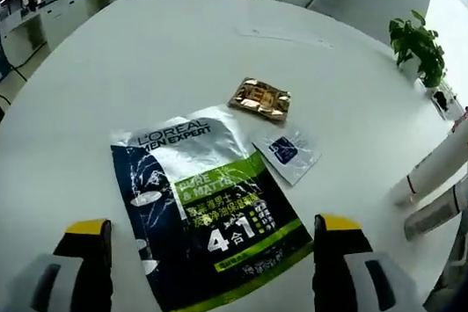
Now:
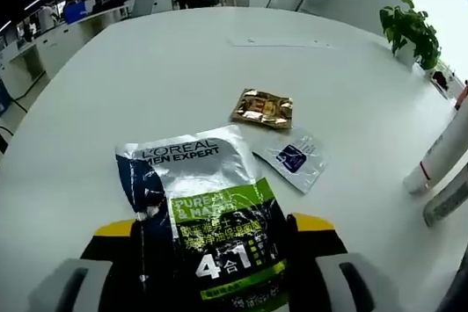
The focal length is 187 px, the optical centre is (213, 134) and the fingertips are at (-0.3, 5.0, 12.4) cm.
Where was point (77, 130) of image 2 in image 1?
[75, 106]
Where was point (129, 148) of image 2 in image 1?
[124, 137]
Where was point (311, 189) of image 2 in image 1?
[299, 182]
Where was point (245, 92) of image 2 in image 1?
[245, 81]
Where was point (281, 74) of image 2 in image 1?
[282, 67]
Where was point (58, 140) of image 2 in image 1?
[55, 115]
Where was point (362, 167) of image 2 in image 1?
[351, 168]
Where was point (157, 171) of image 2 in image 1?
[156, 157]
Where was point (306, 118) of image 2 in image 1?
[303, 114]
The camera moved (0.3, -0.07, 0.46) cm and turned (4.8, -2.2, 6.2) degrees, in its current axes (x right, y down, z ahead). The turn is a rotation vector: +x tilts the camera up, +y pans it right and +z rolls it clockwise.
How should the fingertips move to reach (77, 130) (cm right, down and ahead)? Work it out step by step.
Same point in image 1: (75, 106)
Lens distortion: too large to triangulate
Estimated depth ~ 18.9 cm
Right of the camera ~ -17.0 cm
Down from the camera ~ -0.5 cm
From the fingertips = (right, down, depth) - fingertips = (-17.0, -0.5, 18.9) - (-0.3, 5.0, 12.4) = (-16.7, -5.5, 6.5) cm
Between the fingers? no
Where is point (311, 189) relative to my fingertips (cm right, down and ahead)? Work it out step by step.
Same point in image 1: (299, 182)
Lens distortion: too large to triangulate
Estimated depth ~ 13.4 cm
Right of the camera ~ 8.2 cm
Down from the camera ~ 4.6 cm
From the fingertips = (right, down, depth) - fingertips = (8.2, 4.6, 13.4) - (-0.3, 5.0, 12.4) = (8.5, -0.4, 1.0) cm
Between the fingers? no
